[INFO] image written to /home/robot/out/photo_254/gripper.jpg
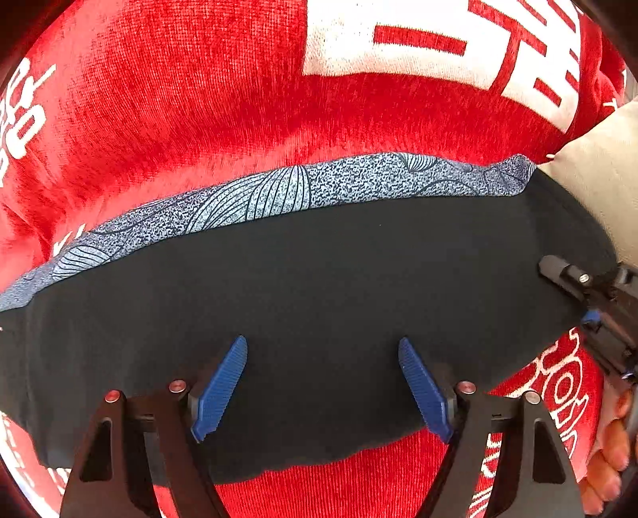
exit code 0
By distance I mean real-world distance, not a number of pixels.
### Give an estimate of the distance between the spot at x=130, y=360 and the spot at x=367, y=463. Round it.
Approx. 16cm

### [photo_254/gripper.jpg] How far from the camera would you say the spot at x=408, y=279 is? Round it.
Approx. 14cm

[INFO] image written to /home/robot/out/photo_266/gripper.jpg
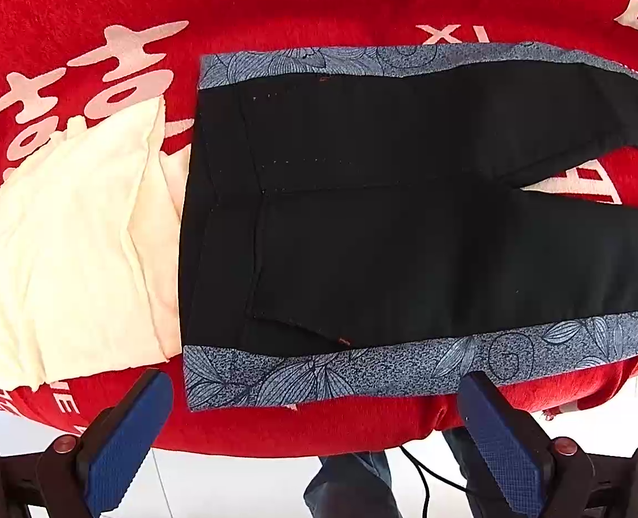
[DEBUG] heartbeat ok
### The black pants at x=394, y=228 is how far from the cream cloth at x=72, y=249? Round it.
Approx. 33cm

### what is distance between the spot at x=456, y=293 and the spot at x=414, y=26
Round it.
Approx. 34cm

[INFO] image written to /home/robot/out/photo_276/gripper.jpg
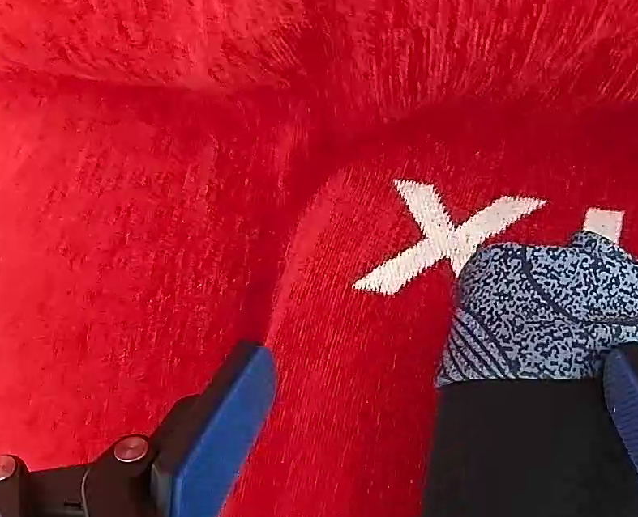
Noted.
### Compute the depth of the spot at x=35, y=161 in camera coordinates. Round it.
Approx. 24cm

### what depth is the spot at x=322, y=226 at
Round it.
Approx. 22cm

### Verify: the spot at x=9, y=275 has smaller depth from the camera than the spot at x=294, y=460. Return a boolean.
False

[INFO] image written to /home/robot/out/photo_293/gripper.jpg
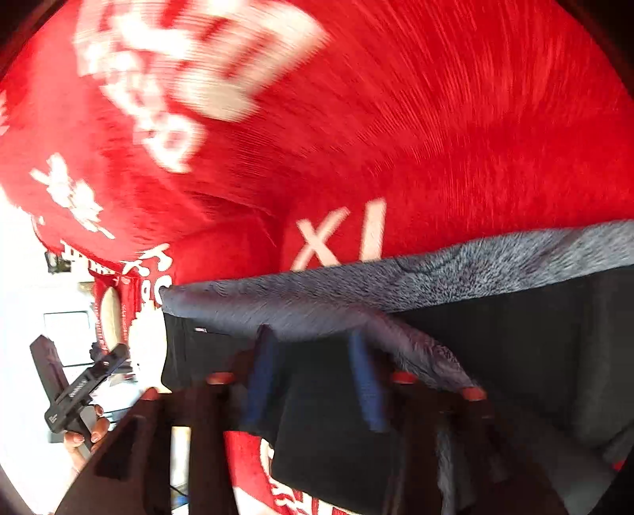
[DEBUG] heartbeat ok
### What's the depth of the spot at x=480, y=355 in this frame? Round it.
Approx. 10cm

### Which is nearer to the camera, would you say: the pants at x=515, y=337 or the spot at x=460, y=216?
The pants at x=515, y=337

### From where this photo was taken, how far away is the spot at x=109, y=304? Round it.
Approx. 93cm

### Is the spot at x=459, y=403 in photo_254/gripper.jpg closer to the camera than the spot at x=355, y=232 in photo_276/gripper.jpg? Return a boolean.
True

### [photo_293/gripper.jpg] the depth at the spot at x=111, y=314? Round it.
Approx. 93cm

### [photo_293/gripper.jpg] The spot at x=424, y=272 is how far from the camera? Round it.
Approx. 12cm

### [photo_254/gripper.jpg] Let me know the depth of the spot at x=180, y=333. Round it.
Approx. 13cm

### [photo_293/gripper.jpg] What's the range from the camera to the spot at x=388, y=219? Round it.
Approx. 16cm

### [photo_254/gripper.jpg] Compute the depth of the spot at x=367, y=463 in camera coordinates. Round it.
Approx. 10cm

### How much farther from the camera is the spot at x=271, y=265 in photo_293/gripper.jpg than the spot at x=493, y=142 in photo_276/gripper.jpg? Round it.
6cm

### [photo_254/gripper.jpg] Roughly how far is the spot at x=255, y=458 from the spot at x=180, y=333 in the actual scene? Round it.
Approx. 9cm

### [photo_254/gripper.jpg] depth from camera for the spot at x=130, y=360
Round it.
Approx. 12cm

